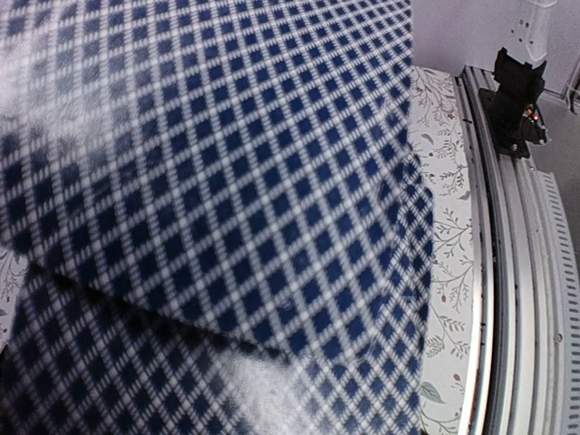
viewer distance to pixel (457, 397) (cm) ... 23.5
closer to camera (pixel (459, 308) vs pixel (481, 72)) ... pixel (459, 308)
distance from pixel (504, 270) to pixel (449, 354) (cm) ... 13.6
pixel (481, 72) → pixel (420, 118) length (cm) ... 30.2
pixel (420, 118) z-depth (cm) ... 47.6
sensor-to-pixel (504, 270) distance (cm) ... 31.2
